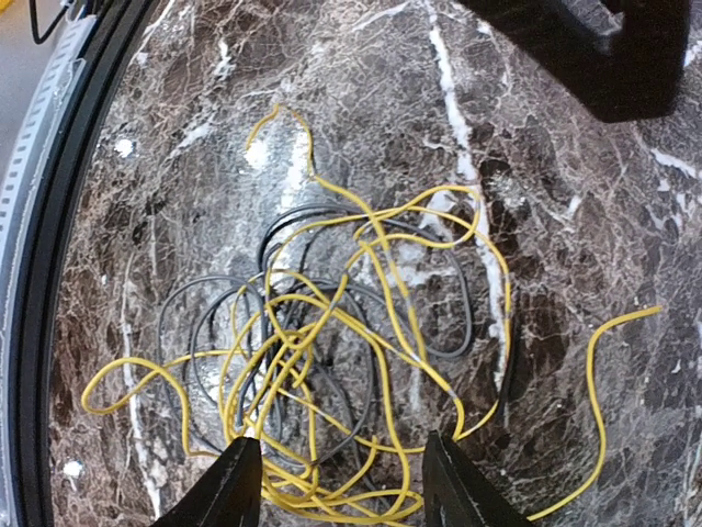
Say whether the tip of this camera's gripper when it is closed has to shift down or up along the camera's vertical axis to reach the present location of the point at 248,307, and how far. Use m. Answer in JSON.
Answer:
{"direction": "up", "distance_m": 0.034}

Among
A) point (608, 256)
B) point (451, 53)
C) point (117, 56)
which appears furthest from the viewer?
point (117, 56)

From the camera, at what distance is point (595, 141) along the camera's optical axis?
12.8cm

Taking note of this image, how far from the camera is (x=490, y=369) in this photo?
126 mm

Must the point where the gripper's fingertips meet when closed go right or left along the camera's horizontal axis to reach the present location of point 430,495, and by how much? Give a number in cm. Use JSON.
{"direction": "right", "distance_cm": 2.4}

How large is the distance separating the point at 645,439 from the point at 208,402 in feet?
0.606

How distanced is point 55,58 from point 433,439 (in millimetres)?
384

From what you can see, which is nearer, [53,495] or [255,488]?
[255,488]

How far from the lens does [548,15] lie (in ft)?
0.125

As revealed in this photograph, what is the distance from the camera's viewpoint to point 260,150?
0.161 metres

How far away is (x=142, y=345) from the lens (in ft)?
0.529

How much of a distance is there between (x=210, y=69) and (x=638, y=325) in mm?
237

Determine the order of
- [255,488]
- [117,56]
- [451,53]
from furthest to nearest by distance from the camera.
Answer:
[117,56]
[451,53]
[255,488]

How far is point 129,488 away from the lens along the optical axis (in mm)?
153

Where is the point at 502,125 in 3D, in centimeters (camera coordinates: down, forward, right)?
(-5.7, 13.8, 6.7)

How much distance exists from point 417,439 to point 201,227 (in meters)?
0.128

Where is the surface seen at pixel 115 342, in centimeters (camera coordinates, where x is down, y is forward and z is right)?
(4.0, 16.6, -11.5)

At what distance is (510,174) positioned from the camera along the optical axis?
134 millimetres

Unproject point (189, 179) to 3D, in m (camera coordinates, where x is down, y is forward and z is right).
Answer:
(-0.041, 0.168, -0.073)

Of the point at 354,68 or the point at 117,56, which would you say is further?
the point at 117,56

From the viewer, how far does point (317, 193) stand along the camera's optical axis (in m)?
0.152

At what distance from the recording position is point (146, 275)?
16.6cm

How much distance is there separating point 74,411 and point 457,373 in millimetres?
205

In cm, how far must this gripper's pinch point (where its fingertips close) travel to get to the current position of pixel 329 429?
4.4

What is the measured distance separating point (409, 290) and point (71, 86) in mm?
280

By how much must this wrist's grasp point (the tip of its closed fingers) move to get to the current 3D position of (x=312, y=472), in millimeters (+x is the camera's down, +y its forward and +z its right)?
(30, 39, -12)

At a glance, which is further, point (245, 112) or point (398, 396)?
point (245, 112)
